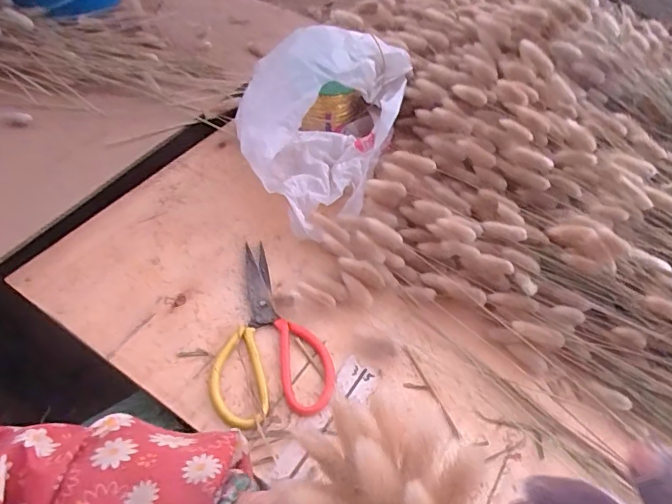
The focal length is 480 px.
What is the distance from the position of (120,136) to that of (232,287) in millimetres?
250

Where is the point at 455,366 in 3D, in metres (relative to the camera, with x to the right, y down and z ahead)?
(0.117, 0.112, 0.470)

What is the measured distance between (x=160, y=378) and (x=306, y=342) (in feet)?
0.450

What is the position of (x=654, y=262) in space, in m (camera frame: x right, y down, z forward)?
(0.302, 0.010, 0.450)

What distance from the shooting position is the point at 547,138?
1.784 feet

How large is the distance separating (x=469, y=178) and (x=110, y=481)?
18.40 inches

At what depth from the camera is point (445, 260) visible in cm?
51.4

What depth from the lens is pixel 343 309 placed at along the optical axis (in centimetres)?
49.7

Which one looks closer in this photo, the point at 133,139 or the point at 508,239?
the point at 508,239

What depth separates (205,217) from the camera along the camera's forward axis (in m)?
0.566

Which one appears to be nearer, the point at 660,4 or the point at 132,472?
the point at 132,472

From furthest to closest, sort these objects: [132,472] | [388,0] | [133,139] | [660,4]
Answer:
[660,4] > [388,0] > [133,139] > [132,472]

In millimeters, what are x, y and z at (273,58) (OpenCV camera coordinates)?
(-73, -228, 570)

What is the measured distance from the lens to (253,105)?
52.9cm

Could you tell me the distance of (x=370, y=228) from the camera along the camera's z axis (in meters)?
0.519

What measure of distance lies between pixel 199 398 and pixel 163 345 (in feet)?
0.215

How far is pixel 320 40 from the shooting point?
1.892ft

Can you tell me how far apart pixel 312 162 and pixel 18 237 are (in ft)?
1.055

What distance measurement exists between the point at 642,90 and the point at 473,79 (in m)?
0.220

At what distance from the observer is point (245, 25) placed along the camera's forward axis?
0.801 meters

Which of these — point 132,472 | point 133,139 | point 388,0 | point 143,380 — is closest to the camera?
point 132,472

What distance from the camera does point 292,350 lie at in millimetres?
471

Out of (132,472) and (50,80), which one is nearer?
(132,472)
